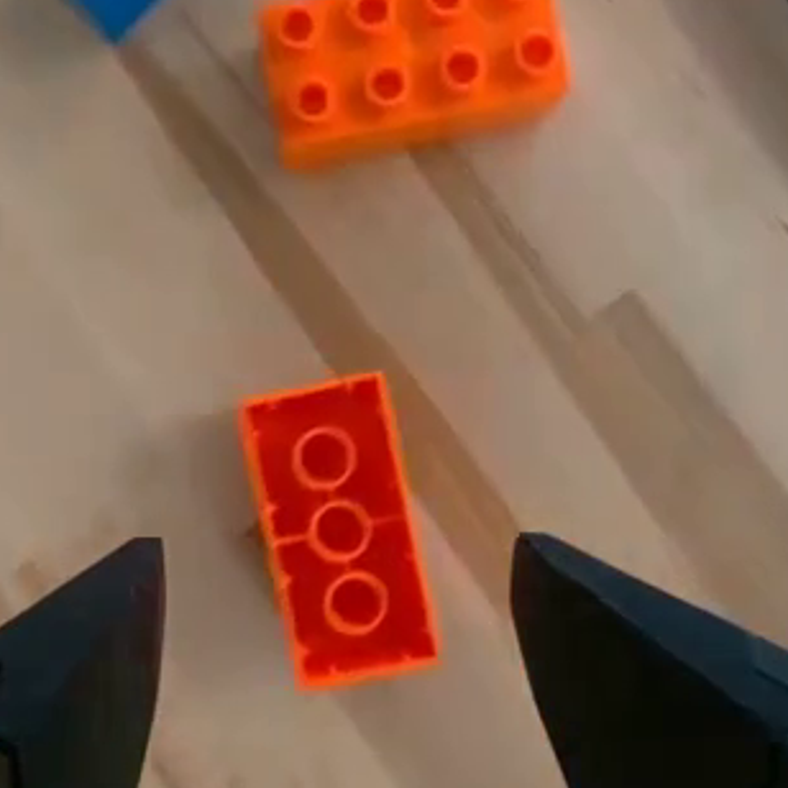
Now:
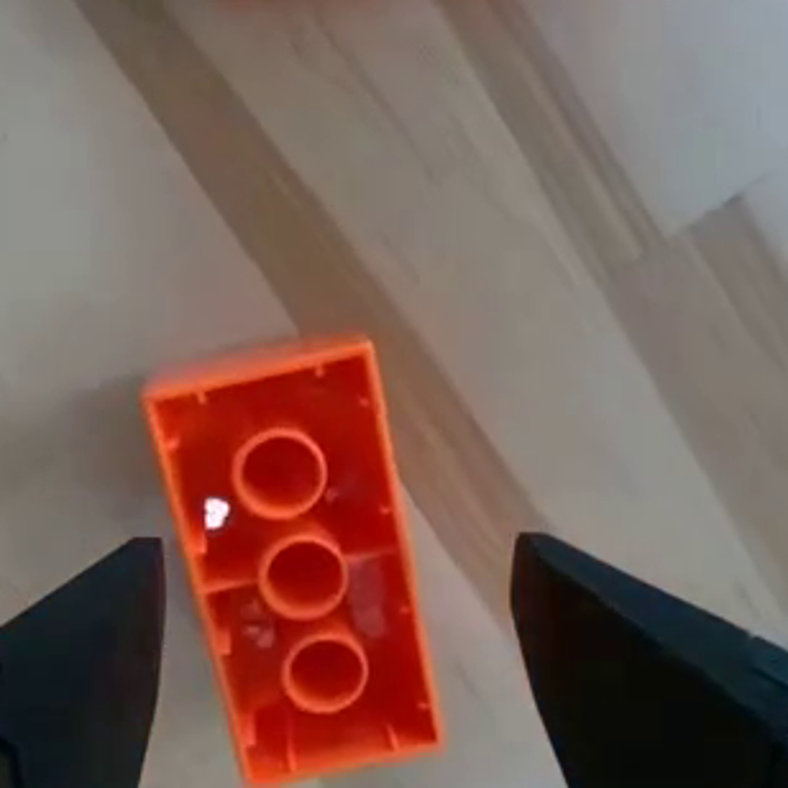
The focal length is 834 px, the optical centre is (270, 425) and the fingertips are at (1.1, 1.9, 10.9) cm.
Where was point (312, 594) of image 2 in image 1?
[345, 544]
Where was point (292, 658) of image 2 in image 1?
[332, 592]
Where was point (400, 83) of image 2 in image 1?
[402, 226]
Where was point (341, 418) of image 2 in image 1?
[364, 421]
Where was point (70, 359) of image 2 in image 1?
[182, 395]
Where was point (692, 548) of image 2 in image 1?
[627, 539]
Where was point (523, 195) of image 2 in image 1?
[485, 292]
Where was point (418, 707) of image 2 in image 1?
[421, 631]
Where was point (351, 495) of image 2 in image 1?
[370, 475]
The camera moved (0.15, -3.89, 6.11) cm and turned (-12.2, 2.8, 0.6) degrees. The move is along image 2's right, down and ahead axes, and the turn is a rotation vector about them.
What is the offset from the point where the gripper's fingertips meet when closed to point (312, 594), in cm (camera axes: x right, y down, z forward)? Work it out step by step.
In image 1: (345, 544)
Lens distortion: small
With the camera's turn undone = (345, 544) rotated by (12.2, -2.8, -0.6) degrees = (304, 365)
Parallax in y = 365 - 594 = -229 px
Pixels from centre = 365 - 425 = -60 px
Depth = (focal length * move down - pixels from centre * move ahead) / parallax = (834 * (-3.89) - (-60) * 6.11) / (-229) = (-3244.26 - (-366.6)) / (-229) = -2877.66 / (-229) = 12.6 cm
Right of the camera = (x - centre x) * depth / focal length = (312 - 270) * 12.6 / 834 = 0.6 cm
Down from the camera = (y - centre y) * depth / focal length = (594 - 425) * 12.6 / 834 = 2.6 cm
From the fingertips = (right, down, depth) - fingertips = (0.6, 2.6, 12.6) - (1.1, 1.9, 10.9) = (-0.5, 0.7, 1.7) cm
Is that point where the fingertips would close? maybe
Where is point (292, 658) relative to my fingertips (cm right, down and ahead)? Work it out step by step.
In image 1: (332, 592)
Lens distortion: small
With the camera's turn undone = (332, 592) rotated by (12.2, -2.8, -0.6) degrees = (291, 412)
Parallax in y = 412 - 658 = -246 px
Pixels from centre = 412 - 425 = -13 px
Depth = (focal length * move down - pixels from centre * move ahead) / parallax = (834 * (-3.89) - (-13) * 6.11) / (-246) = (-3244.26 - (-79.43)) / (-246) = -3164.83 / (-246) = 12.9 cm
Right of the camera = (x - centre x) * depth / focal length = (292 - 270) * 12.9 / 834 = 0.3 cm
Down from the camera = (y - centre y) * depth / focal length = (658 - 425) * 12.9 / 834 = 3.6 cm
From the fingertips = (right, down, depth) - fingertips = (0.3, 3.6, 12.9) - (1.1, 1.9, 10.9) = (-0.8, 1.7, 2.0) cm
Is that point where the fingertips would close? no
